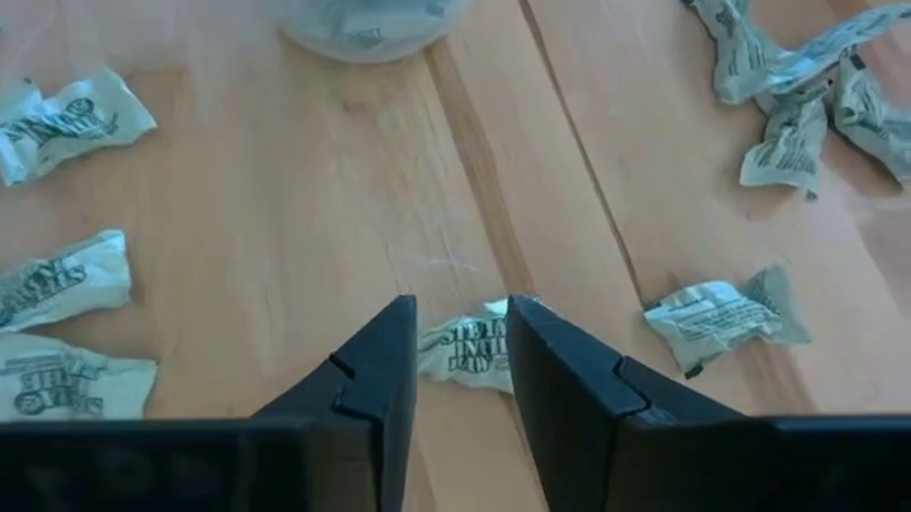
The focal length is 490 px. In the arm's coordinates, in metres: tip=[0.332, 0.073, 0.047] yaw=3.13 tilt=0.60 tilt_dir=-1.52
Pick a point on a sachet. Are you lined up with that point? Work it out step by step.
Sachet: at (466, 345)
Where the gripper would land if it went straight down: (464, 333)
Offset right in the picture ≈ 0.000 m
Offset up in the picture ≈ -0.004 m
Picture right, in the arm's axes = (cos(yaw), sin(yaw)) = (cos(3.13), sin(3.13)) = (-1.000, 0.012)
Picture up, in the arm's axes = (-sin(yaw), cos(yaw)) = (-0.012, -1.000)
Move = offset right × picture right + offset up × picture up = 0.000 × (-1.000, 0.012) + (-0.004) × (-0.012, -1.000) = (0.000, 0.004) m
Target = tip + move = (0.332, 0.073) + (0.000, 0.004) = (0.332, 0.077) m
Distance to move = √(0.000² + 0.004²) = 0.004 m
Lined up (within 0.02 m)? 0.004 < 0.02, so yes
